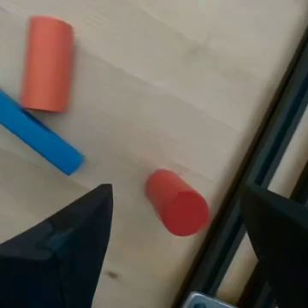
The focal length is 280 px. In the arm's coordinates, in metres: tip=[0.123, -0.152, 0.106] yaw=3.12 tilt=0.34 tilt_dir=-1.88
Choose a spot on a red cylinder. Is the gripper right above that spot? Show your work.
Red cylinder: pixel (177, 203)
Spot straight below the gripper: (149, 172)
Gap right in the image: about 0.012 m
Gap up in the image: about -0.013 m
Image right, in the arm's axes = (cos(yaw), sin(yaw)) = (cos(3.12), sin(3.12)) = (-1.000, 0.022)
Image up, in the arm's axes = (-sin(yaw), cos(yaw)) = (-0.022, -1.000)
Move = gap right * image right + gap up * image up = 0.012 * (-1.000, 0.022) + (-0.013) * (-0.022, -1.000) = (-0.012, 0.013) m
Target = tip + move = (0.123, -0.152) + (-0.012, 0.013) = (0.111, -0.139) m
Distance to move = sqrt((-0.012)^2 + 0.013^2) = 0.018 m
Lined up (within 0.02 m)? 0.018 < 0.02, so yes
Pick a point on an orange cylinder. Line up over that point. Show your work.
Orange cylinder: pixel (46, 63)
Spot straight below the gripper: (149, 172)
Gap right in the image: about -0.071 m
Gap up in the image: about 0.075 m
Image right, in the arm's axes = (cos(yaw), sin(yaw)) = (cos(3.12), sin(3.12)) = (-1.000, 0.022)
Image up, in the arm's axes = (-sin(yaw), cos(yaw)) = (-0.022, -1.000)
Move = gap right * image right + gap up * image up = -0.071 * (-1.000, 0.022) + 0.075 * (-0.022, -1.000) = (0.069, -0.077) m
Target = tip + move = (0.123, -0.152) + (0.069, -0.077) = (0.192, -0.229) m
Distance to move = sqrt(0.069^2 + (-0.077)^2) = 0.103 m
Lined up before moving (within 0.02 m)? 0.103 >= 0.02, so no
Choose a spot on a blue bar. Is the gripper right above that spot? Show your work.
Blue bar: pixel (20, 124)
Spot straight below the gripper: (149, 172)
Gap right in the image: about -0.088 m
Gap up in the image: about 0.035 m
Image right, in the arm's axes = (cos(yaw), sin(yaw)) = (cos(3.12), sin(3.12)) = (-1.000, 0.022)
Image up, in the arm's axes = (-sin(yaw), cos(yaw)) = (-0.022, -1.000)
Move = gap right * image right + gap up * image up = -0.088 * (-1.000, 0.022) + 0.035 * (-0.022, -1.000) = (0.087, -0.037) m
Target = tip + move = (0.123, -0.152) + (0.087, -0.037) = (0.210, -0.189) m
Distance to move = sqrt(0.087^2 + (-0.037)^2) = 0.095 m
Lined up (within 0.02 m)? 0.095 >= 0.02, so no
